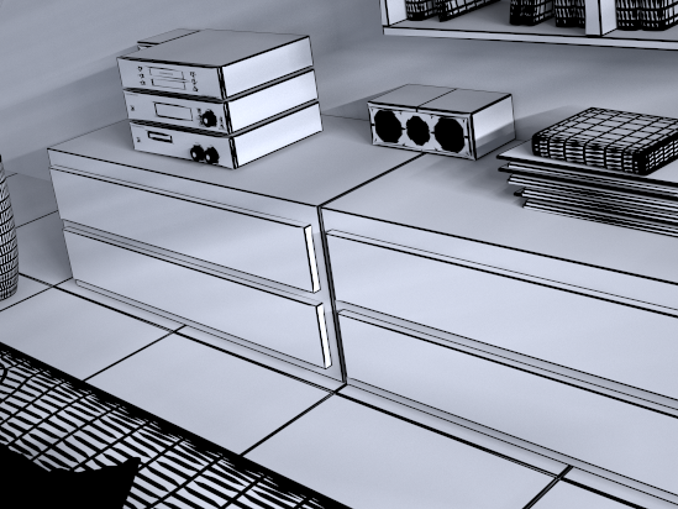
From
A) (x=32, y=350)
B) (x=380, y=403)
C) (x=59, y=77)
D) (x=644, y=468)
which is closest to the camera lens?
(x=644, y=468)

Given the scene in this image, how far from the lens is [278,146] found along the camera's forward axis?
2.85 m

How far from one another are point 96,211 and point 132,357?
46cm

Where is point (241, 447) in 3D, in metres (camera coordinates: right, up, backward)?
(-0.21, -0.42, -2.44)

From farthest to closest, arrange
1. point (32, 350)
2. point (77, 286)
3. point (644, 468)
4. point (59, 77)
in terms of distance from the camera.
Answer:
point (59, 77) → point (77, 286) → point (32, 350) → point (644, 468)

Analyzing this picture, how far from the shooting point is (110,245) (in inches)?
122

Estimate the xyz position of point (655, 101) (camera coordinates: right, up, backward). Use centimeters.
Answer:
(70, 34, -240)

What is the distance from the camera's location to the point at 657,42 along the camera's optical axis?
203 cm

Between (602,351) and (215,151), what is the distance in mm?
1174

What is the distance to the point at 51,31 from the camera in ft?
13.1

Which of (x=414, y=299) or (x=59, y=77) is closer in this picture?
(x=414, y=299)

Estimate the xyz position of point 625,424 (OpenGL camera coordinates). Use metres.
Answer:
(0.52, -0.31, -2.06)

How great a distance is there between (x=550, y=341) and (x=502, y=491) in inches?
12.3

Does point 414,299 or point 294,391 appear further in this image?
point 294,391

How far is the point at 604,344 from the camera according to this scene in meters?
2.02

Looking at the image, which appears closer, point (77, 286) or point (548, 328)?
point (548, 328)

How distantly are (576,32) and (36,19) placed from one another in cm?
251

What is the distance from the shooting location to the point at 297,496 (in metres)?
1.31

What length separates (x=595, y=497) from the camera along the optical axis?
83.9 inches

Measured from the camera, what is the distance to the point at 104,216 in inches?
121

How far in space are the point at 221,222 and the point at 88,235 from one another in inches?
26.2

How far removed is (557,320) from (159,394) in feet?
3.51

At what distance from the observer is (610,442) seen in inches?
82.7
